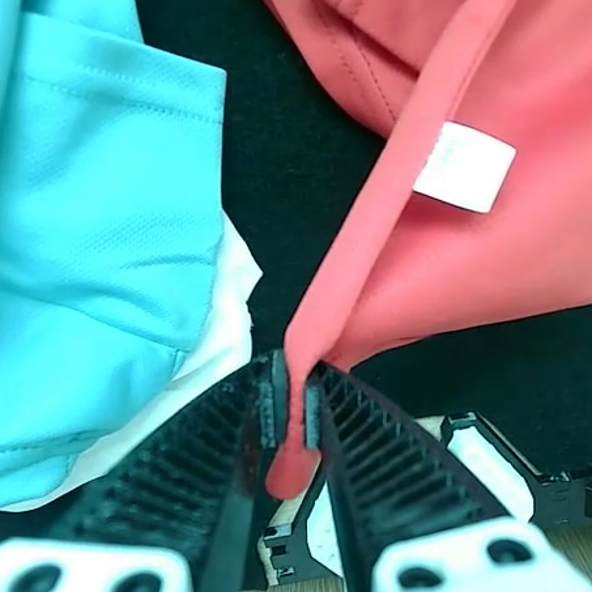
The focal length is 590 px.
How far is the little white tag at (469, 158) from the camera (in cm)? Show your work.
Physical span ~ 1.9 cm
Edge pixels: (450, 204), (480, 133)
Span in pixels = sqrt((480 - 450)**2 + (204 - 133)**2) = 77 px
Depth = focal length * physical span / span in pixels = 590 * 1.9 / 77 = 14.6 cm
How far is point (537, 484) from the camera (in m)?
0.277
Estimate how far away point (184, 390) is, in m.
0.215
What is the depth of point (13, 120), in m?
0.154
